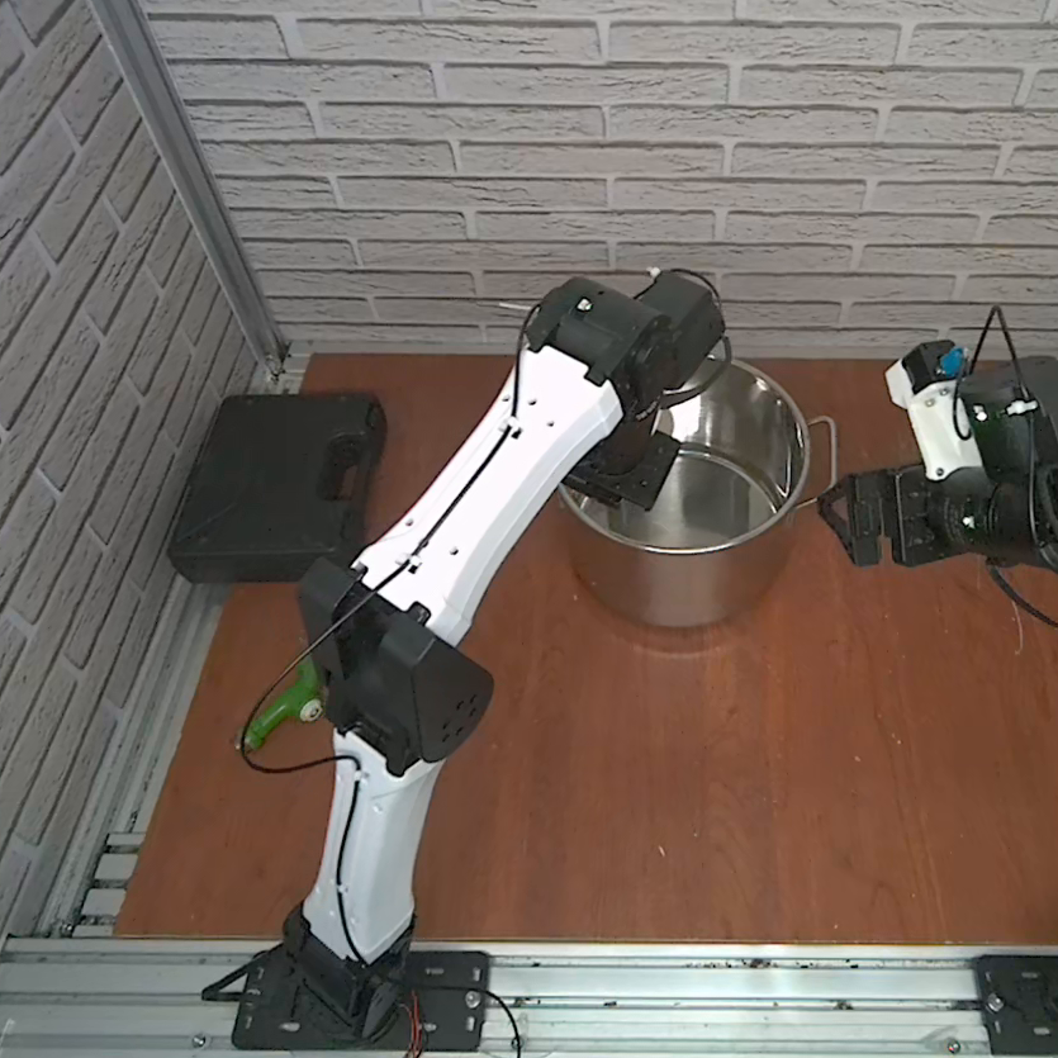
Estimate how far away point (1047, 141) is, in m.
1.030
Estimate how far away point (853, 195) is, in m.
1.087
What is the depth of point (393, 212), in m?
1.100
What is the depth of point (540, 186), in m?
1.073
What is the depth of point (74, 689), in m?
0.863
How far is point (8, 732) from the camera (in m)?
0.774
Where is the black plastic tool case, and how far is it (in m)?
(279, 493), 1.012 m
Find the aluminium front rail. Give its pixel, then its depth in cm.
(554, 1007), 77.0 cm
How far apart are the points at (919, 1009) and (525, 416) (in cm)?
61.7
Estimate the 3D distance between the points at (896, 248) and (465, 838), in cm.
82.6
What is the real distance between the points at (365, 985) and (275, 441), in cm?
61.3
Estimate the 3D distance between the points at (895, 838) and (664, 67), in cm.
79.6
